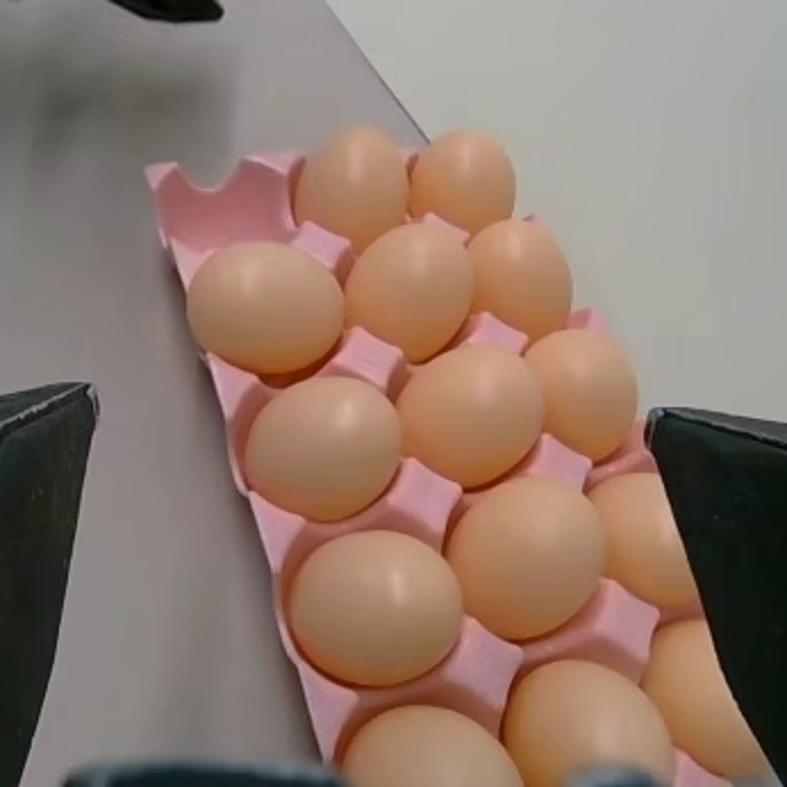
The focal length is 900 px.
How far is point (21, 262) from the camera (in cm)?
30.1
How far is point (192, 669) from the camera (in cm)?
24.3
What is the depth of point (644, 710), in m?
0.21
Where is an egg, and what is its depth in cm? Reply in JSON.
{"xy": [528, 549], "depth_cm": 22.1}
